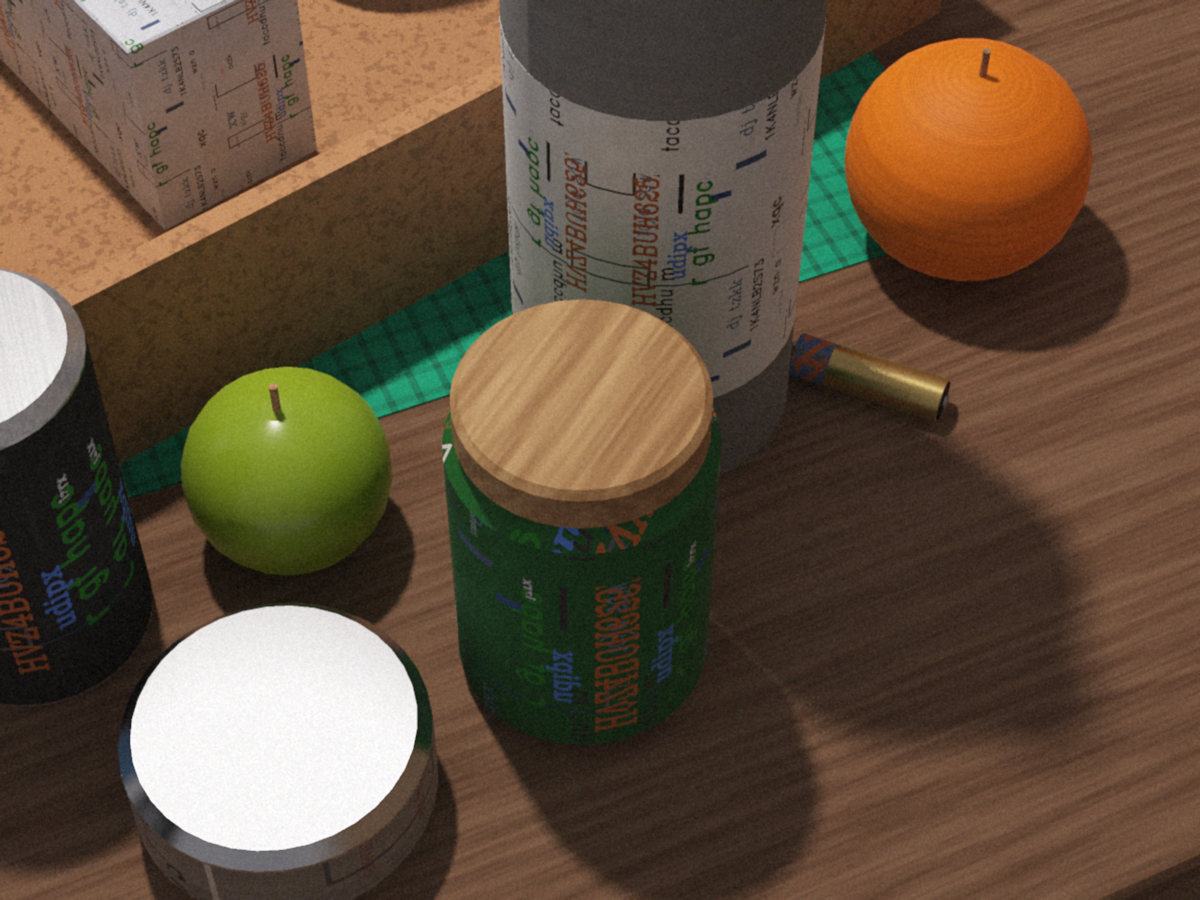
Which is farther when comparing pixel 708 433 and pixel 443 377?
pixel 443 377

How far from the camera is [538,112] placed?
60.0 centimetres

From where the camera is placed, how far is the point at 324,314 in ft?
2.380

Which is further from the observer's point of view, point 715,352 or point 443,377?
point 443,377

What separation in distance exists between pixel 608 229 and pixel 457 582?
10.5cm

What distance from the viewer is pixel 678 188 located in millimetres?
601

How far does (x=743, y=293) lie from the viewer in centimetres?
64.3

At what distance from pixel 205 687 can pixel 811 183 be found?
29.5cm

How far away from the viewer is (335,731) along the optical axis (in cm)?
60.8

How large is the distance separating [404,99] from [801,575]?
9.63 inches

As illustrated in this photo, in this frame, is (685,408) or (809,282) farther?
(809,282)

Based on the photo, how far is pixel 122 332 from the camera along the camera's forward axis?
670 mm

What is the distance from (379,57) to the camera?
823 millimetres

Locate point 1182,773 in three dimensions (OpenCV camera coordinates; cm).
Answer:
(16.5, 9.2, 64.0)

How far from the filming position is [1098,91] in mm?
818

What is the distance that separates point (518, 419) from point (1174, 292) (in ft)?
0.943

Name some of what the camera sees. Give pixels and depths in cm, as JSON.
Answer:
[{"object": "jar", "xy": [582, 518], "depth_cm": 56.0}, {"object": "battery", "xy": [869, 377], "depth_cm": 71.6}]

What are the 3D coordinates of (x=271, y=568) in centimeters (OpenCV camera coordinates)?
(-9.6, 3.5, 66.0)
